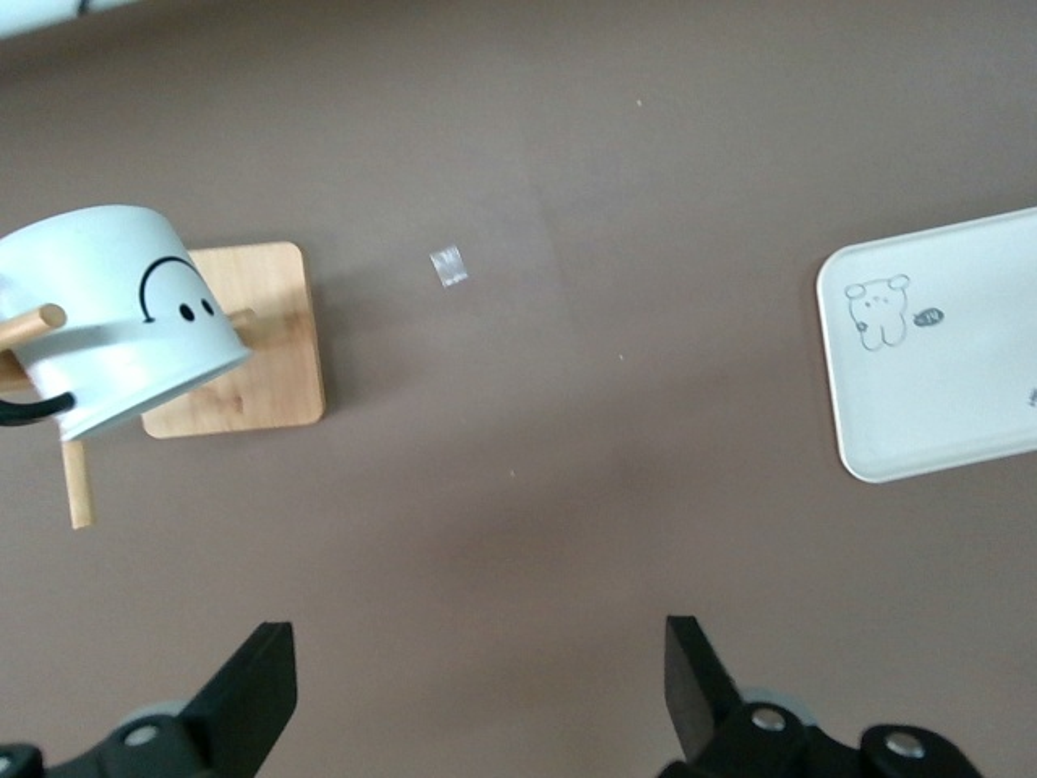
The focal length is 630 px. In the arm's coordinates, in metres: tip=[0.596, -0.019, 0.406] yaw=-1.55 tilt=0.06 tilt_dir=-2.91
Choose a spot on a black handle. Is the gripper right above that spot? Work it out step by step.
Black handle: pixel (17, 414)
Where the gripper would land: (506, 398)
Gap right in the image ≈ -0.206 m
Gap up in the image ≈ 0.043 m, ignoring height (the point only appears below the landing spot because of the viewpoint)
Image right, in the arm's axes = (cos(yaw), sin(yaw)) = (cos(-1.55), sin(-1.55)) = (0.021, -1.000)
Image up, in the arm's axes = (-sin(yaw), cos(yaw)) = (1.000, 0.021)
Move = gap right · image right + gap up · image up = -0.206 · (0.021, -1.000) + 0.043 · (1.000, 0.021) = (0.039, 0.207) m
New position = tip + move = (0.596, -0.019) + (0.039, 0.207) = (0.635, 0.188) m
Distance to move = √(0.039² + 0.207²) = 0.211 m
Lined up (within 0.02 m)? 0.211 ≥ 0.02, so no
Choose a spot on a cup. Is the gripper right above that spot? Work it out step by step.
Cup: pixel (146, 336)
Where the gripper would land: (506, 398)
Gap right in the image ≈ -0.162 m
Gap up in the image ≈ 0.074 m
Image right, in the arm's axes = (cos(yaw), sin(yaw)) = (cos(-1.55), sin(-1.55)) = (0.021, -1.000)
Image up, in the arm's axes = (-sin(yaw), cos(yaw)) = (1.000, 0.021)
Move = gap right · image right + gap up · image up = -0.162 · (0.021, -1.000) + 0.074 · (1.000, 0.021) = (0.071, 0.164) m
New position = tip + move = (0.596, -0.019) + (0.071, 0.164) = (0.667, 0.145) m
Distance to move = √(0.071² + 0.164²) = 0.179 m
Lined up (within 0.02 m)? 0.179 ≥ 0.02, so no
